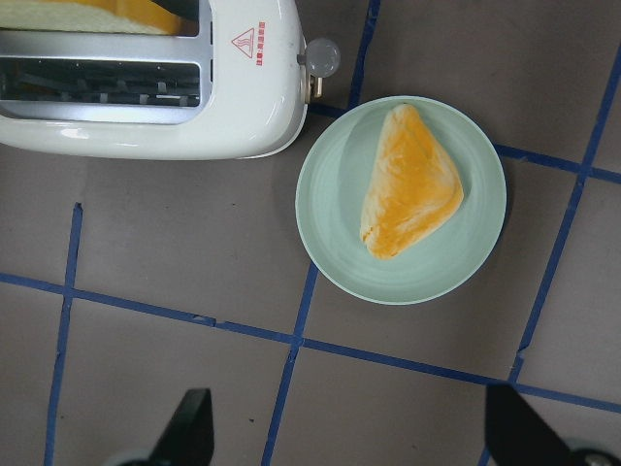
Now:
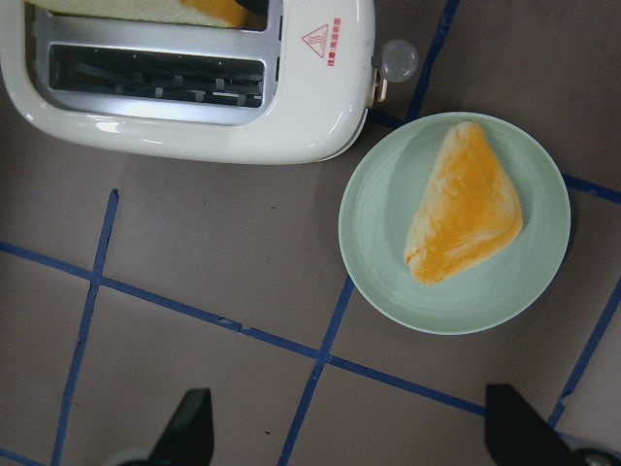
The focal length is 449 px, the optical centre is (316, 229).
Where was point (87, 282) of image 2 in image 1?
[60, 296]
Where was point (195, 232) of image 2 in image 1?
[160, 236]
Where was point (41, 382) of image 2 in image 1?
[25, 400]
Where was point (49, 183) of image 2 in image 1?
[12, 204]
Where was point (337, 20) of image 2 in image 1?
[261, 24]
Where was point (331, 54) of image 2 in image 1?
[259, 55]
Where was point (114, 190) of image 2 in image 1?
[78, 204]
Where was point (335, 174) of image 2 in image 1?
[288, 167]
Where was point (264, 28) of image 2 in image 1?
[196, 34]
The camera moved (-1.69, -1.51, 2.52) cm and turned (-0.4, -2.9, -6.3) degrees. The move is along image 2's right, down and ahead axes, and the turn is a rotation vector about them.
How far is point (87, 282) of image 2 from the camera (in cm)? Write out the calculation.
Same point in image 1: (60, 296)
Lens distortion: small
Corrected for the turn = (60, 296) rotated by (0.4, 2.9, 6.3) degrees = (84, 265)
Disparity in y = 265 - 282 = -17 px
Pixels from centre = 265 - 229 = 36 px
Depth = (focal length × move down - pixels from centre × move ahead) / disparity = (449 × (-1.51) - 36 × 2.52) / (-17) = (-677.99 - 90.72) / (-17) = -768.71 / (-17) = 45.2 cm
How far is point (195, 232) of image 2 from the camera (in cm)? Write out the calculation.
Same point in image 1: (160, 236)
Lens distortion: small
Corrected for the turn = (160, 236) rotated by (0.4, 2.9, 6.3) degrees = (185, 217)
Disparity in y = 217 - 232 = -15 px
Pixels from centre = 217 - 229 = -12 px
Depth = (focal length × move down - pixels from centre × move ahead) / disparity = (449 × (-1.51) - (-12) × 2.52) / (-15) = (-677.99 - (-30.24)) / (-15) = -647.75 / (-15) = 43.2 cm
